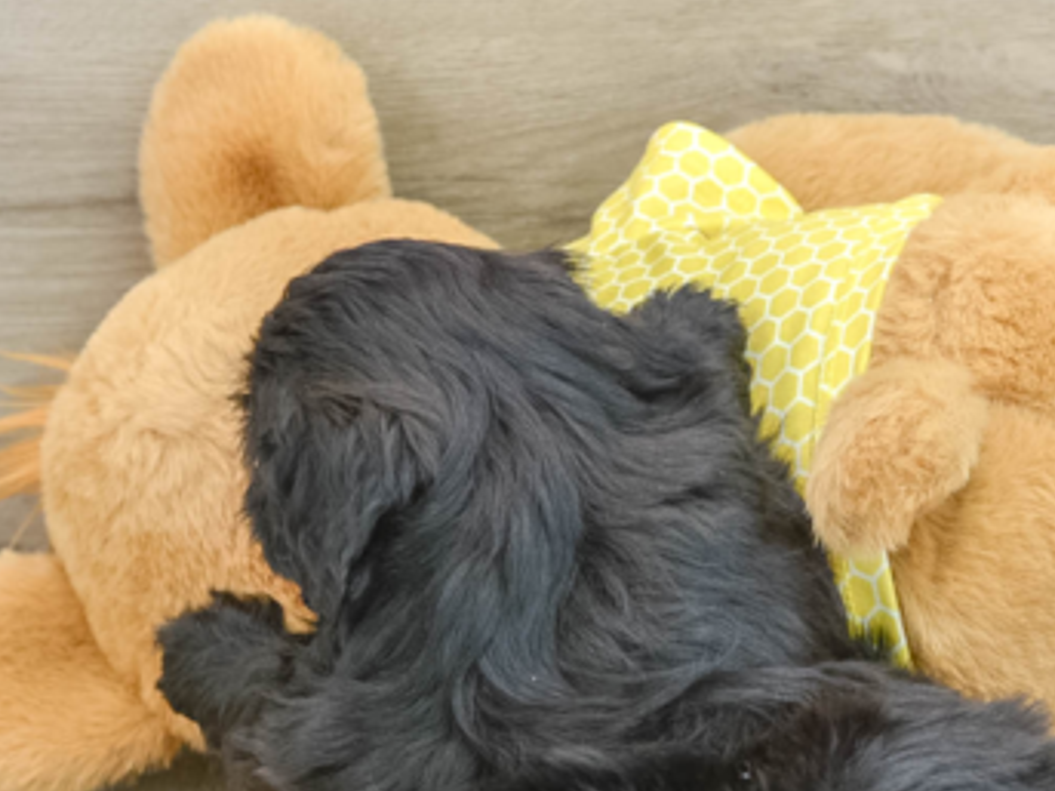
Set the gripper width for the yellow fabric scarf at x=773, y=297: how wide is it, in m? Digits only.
0.090
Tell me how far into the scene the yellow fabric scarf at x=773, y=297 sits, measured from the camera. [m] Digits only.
0.714
